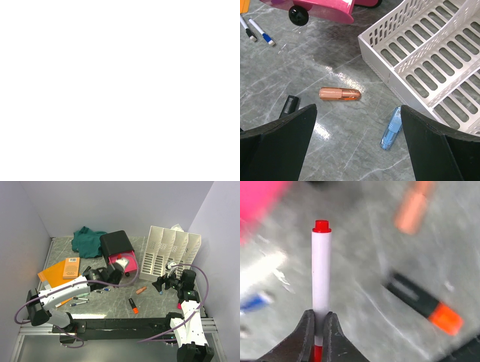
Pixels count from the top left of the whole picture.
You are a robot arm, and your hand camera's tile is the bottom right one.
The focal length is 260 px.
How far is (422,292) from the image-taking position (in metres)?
0.327

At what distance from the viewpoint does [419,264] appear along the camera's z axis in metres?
0.338

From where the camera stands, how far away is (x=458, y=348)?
34.7 centimetres

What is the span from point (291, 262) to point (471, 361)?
0.884 ft

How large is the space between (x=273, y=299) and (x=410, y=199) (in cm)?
21.0

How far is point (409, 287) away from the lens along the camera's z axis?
0.324 meters

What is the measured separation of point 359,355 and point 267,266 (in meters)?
0.260

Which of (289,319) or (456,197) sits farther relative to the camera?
(456,197)

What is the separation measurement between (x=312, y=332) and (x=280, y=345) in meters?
0.019

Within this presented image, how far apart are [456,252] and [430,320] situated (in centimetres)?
9.4

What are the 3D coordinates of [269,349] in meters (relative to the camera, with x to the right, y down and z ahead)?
(-0.117, 0.101, 0.316)

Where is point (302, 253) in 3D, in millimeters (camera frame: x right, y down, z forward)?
(-72, -22, 319)

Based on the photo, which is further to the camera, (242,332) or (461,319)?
(461,319)

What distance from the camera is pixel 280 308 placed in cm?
31.7

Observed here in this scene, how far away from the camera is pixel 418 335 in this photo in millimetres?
340

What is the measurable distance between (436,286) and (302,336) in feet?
0.887

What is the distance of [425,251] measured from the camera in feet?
1.110

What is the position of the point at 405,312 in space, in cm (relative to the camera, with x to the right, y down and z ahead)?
(5.8, 5.3, 33.7)

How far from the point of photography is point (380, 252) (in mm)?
331

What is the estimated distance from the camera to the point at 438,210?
1.113 feet
